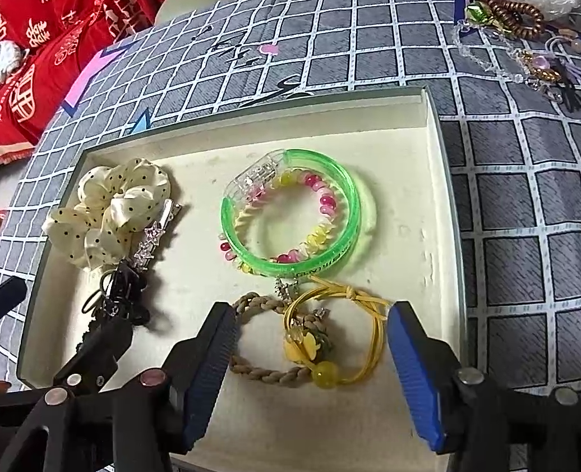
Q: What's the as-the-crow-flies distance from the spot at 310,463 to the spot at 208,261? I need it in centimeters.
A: 13.3 centimeters
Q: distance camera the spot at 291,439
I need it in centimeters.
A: 15.4 centimeters
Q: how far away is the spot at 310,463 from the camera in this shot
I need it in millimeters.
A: 146 millimeters
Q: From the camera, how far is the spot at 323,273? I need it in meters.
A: 0.186 meters
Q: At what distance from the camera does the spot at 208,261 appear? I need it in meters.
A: 0.212 meters
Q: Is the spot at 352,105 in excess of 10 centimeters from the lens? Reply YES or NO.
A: YES
